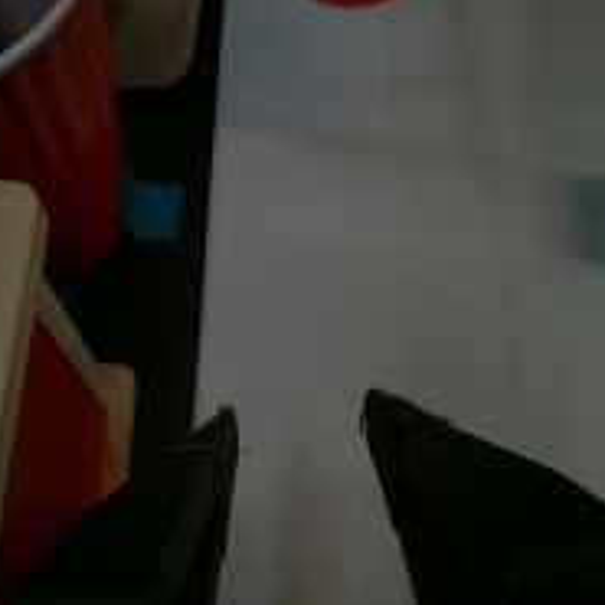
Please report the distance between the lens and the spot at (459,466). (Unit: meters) I'd say 0.096 m.
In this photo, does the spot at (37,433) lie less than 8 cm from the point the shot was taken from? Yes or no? no
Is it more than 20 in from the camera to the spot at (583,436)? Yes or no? no
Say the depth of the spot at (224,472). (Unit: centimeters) About 12.5 cm.
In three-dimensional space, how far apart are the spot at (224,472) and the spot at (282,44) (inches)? They're about 7.9 in apart.
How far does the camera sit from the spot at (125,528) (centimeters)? Close to 8.2 cm.
